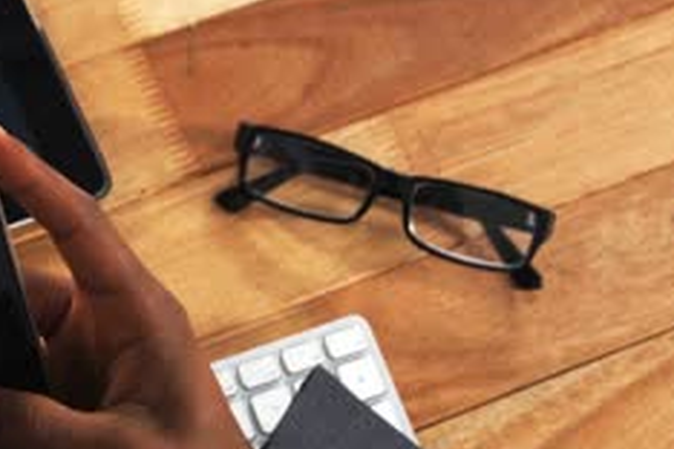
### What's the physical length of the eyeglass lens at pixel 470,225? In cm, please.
approximately 5.1 centimeters

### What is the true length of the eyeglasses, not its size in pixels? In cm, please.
approximately 13.2 centimeters

